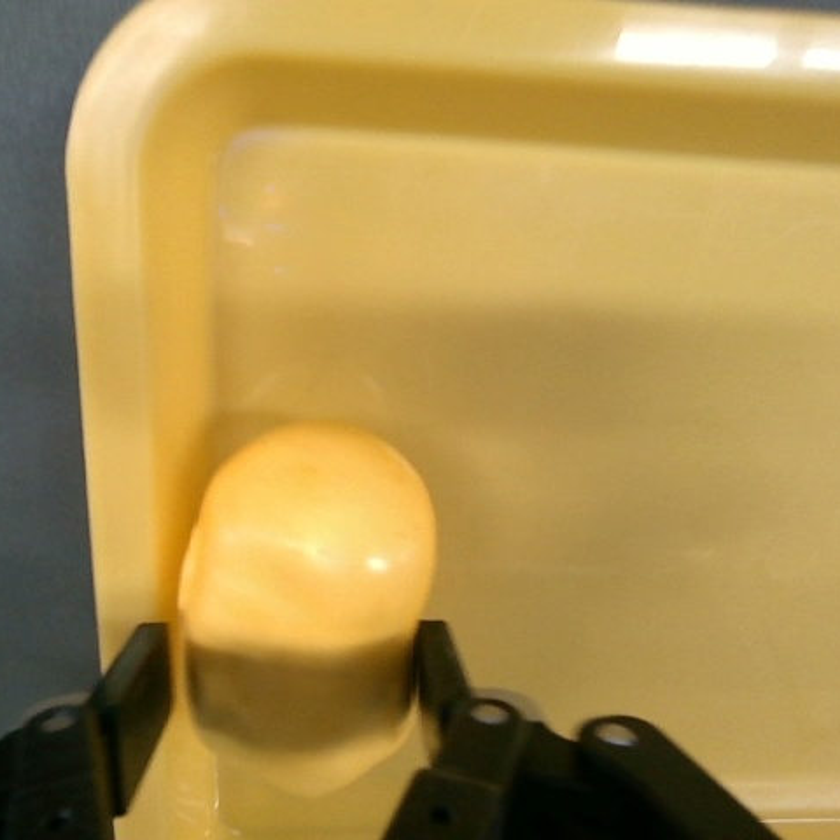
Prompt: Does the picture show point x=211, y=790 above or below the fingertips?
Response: In the picture, point x=211, y=790 is below the fingertips.

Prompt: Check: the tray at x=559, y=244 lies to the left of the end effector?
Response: No

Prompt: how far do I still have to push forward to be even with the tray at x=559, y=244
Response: Still 1.1cm.

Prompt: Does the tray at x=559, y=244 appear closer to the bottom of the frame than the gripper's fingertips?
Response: No.

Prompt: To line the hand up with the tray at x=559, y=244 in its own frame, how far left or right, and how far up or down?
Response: You'd move 6.5cm right and 10.7cm up.

